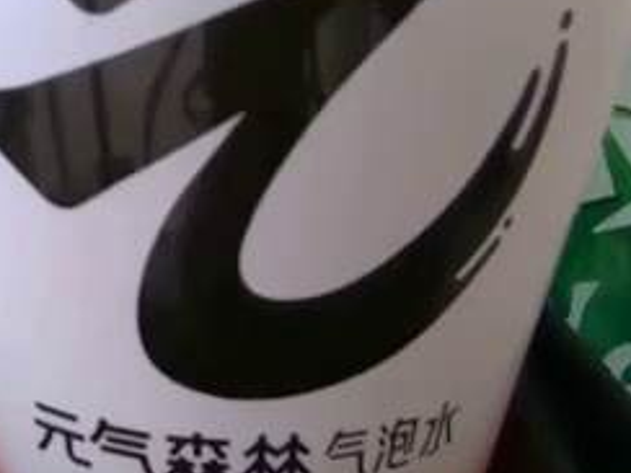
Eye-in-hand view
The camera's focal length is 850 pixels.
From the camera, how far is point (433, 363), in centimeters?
7.2 cm
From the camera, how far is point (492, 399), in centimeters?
8.2 cm
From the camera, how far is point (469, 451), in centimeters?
8.3 cm
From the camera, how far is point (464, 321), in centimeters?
7.1 cm
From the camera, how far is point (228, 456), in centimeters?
7.0 cm
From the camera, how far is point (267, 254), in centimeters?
6.1 cm
